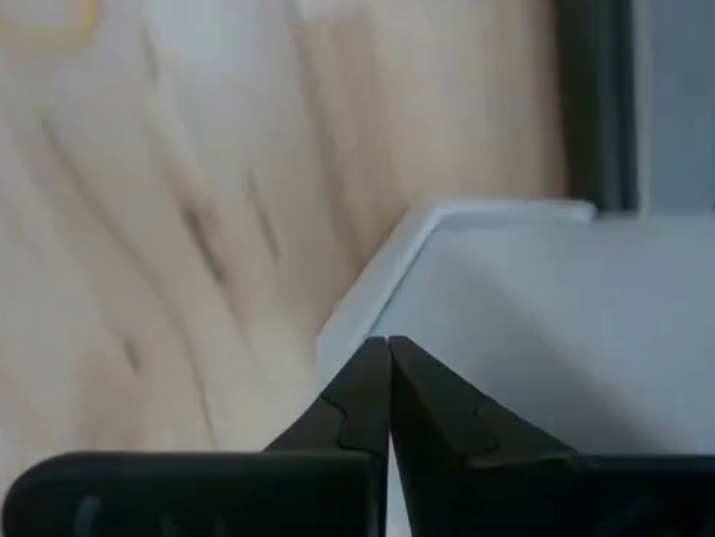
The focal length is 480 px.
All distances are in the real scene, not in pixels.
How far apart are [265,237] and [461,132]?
3.20 inches

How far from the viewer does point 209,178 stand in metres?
0.150

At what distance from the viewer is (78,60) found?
0.419ft

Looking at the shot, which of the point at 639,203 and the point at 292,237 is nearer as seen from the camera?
the point at 292,237

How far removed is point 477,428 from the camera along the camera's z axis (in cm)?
6.6

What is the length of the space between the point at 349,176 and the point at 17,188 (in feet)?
0.326

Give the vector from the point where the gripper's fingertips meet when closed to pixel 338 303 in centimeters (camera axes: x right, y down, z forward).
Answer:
(-1.4, -0.6, 7.0)

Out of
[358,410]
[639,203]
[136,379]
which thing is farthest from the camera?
[639,203]

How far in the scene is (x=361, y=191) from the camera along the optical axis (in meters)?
0.171

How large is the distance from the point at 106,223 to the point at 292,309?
0.067 meters

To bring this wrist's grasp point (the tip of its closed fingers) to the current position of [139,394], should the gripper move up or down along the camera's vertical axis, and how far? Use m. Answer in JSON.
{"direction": "down", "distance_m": 0.023}

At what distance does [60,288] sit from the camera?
0.466 feet

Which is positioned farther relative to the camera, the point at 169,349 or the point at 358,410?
the point at 169,349

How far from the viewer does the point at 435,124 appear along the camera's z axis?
0.175m

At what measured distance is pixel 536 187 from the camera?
20.0 centimetres

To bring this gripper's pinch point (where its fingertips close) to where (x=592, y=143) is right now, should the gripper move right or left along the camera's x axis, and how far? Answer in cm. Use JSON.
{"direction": "right", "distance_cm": 8.6}

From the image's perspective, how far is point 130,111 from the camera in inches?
5.36

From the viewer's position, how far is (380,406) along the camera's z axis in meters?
0.072

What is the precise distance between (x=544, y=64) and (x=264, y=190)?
0.117 m

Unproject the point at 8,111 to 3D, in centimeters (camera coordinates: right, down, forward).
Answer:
(-9.3, -4.2, 12.5)

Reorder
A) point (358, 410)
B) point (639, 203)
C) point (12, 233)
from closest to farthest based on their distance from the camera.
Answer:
point (358, 410), point (12, 233), point (639, 203)

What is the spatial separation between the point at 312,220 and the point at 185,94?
0.056 m

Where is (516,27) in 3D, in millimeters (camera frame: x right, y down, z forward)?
(57, -87, 176)

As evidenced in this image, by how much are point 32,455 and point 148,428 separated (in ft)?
0.118

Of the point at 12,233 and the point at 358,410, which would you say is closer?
the point at 358,410

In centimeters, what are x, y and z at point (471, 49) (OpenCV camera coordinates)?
(4.0, -7.7, 17.2)

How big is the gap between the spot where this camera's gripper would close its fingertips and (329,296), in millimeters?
71
